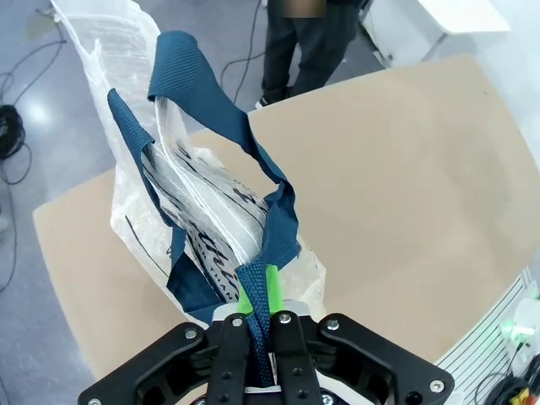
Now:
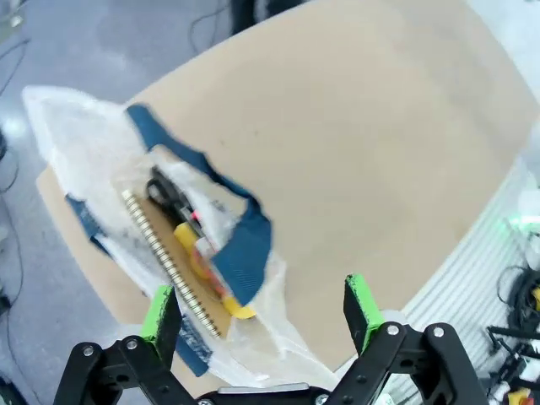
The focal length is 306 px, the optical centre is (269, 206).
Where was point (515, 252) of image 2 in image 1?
[502, 360]
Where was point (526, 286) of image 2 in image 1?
[505, 394]
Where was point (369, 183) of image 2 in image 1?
[365, 291]
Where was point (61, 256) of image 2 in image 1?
hidden
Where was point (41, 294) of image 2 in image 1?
[28, 293]
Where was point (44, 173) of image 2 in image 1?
[43, 207]
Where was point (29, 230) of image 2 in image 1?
[29, 229]
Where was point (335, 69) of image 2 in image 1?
[356, 162]
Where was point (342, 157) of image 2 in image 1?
[342, 260]
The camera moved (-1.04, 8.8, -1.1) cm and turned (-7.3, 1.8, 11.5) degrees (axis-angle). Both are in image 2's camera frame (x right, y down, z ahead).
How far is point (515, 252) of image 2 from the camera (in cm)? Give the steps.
In image 1: (502, 360)
Lens distortion: too large to triangulate
Depth by eye ≈ 72.4 cm
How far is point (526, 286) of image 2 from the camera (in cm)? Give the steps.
In image 1: (505, 394)
Lens distortion: too large to triangulate
Depth by eye ≈ 68.4 cm
